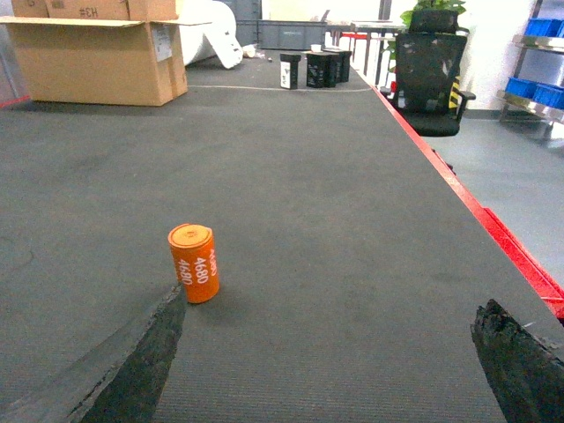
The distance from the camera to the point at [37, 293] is 40.9 centimeters.
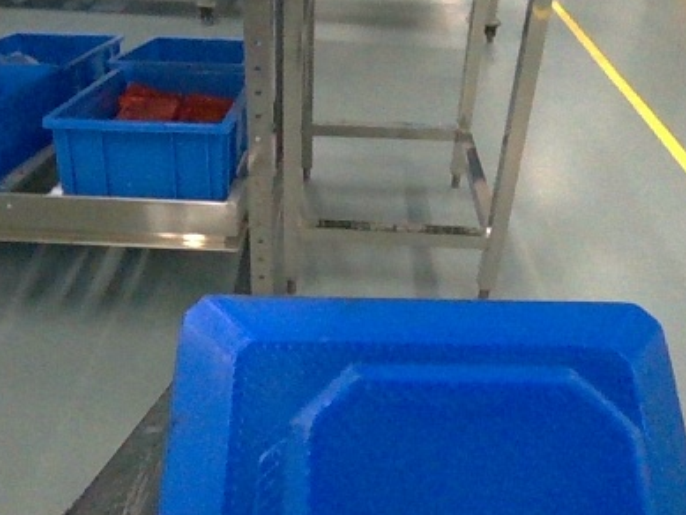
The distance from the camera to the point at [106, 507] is 6.7 centimeters.
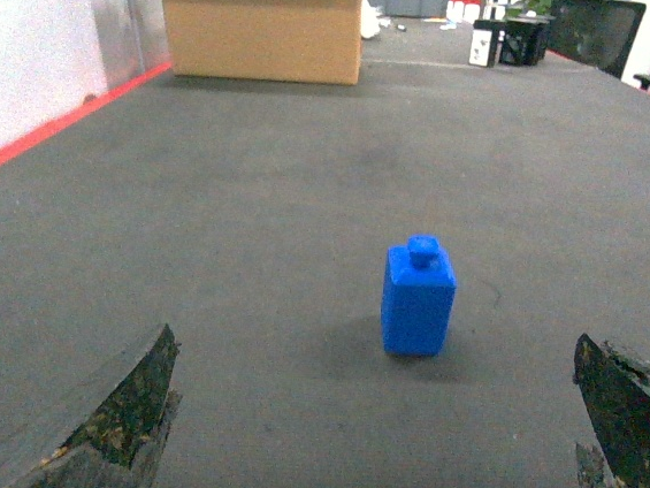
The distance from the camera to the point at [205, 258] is 46.1 centimeters.
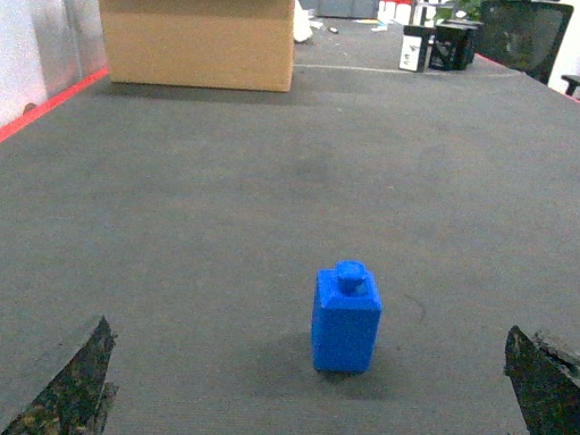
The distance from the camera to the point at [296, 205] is 62.7 centimeters.
